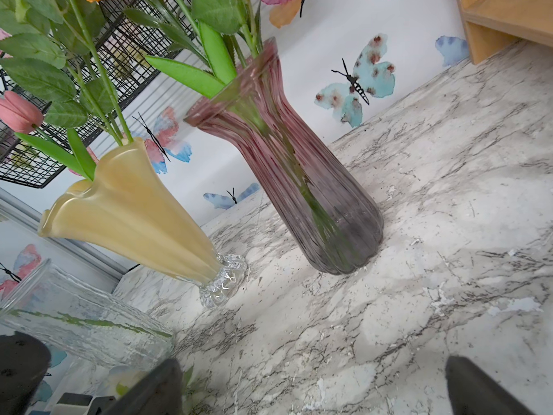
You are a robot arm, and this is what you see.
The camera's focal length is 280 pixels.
If the purple vase located at 331,216 were in the middle of the frame, which direction, left or right, would the camera turn to put the yellow vase located at 121,211 there instead?
Answer:
Left.
Is it wrong to say that the purple vase located at 331,216 sits left of the yellow vase located at 121,211 from the camera's point of view?
Answer:
Yes.
